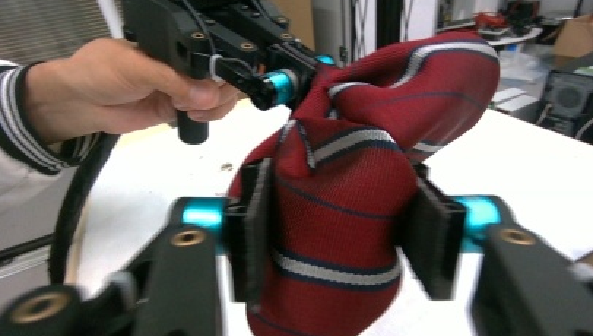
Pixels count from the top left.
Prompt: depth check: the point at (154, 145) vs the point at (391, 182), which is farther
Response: Between the point at (154, 145) and the point at (391, 182), the object deeper in the scene is the point at (154, 145).

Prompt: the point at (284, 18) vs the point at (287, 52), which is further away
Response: Of the point at (284, 18) and the point at (287, 52), the one farther from the camera is the point at (284, 18).

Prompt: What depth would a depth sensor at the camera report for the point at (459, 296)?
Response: The distance from the camera to the point at (459, 296) comes out to 23cm.

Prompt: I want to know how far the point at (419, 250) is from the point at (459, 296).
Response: The point at (459, 296) lies at a distance from the point at (419, 250) of about 19cm.

